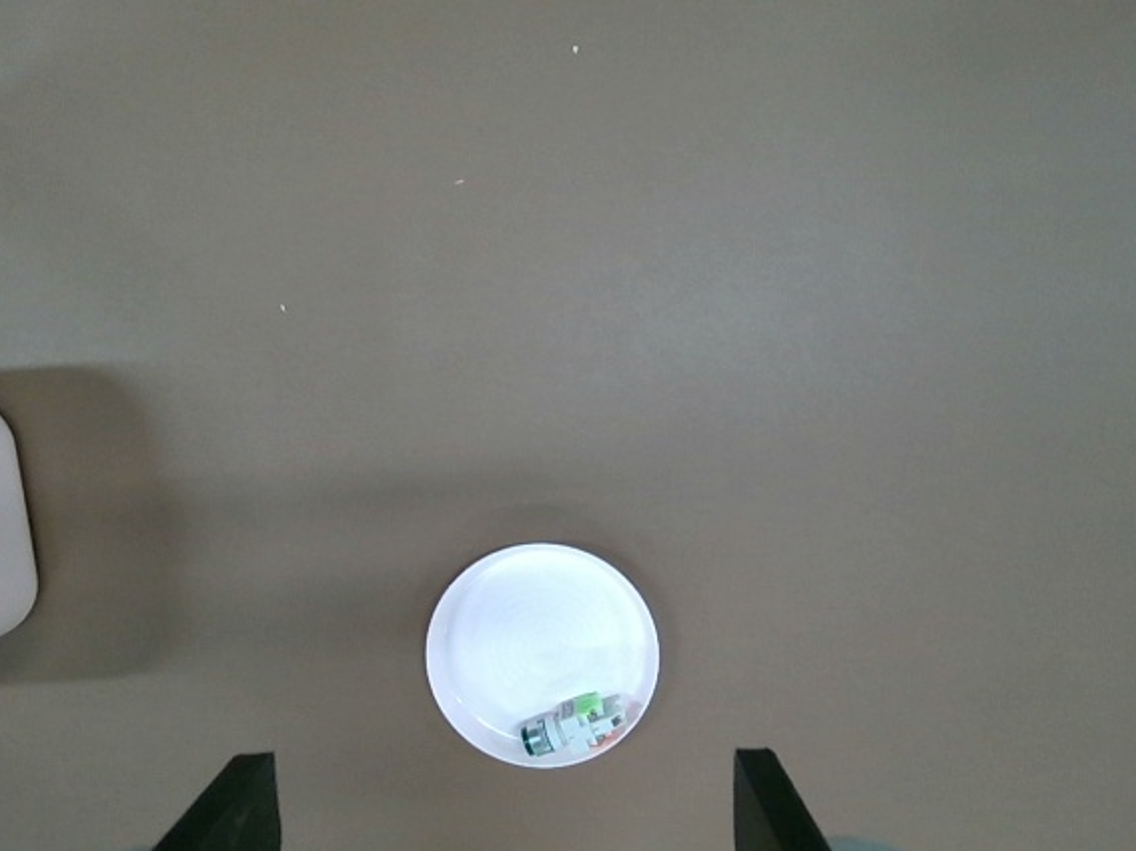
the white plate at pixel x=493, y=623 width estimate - 18.4 centimeters
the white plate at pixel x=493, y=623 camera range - 61.6 centimeters
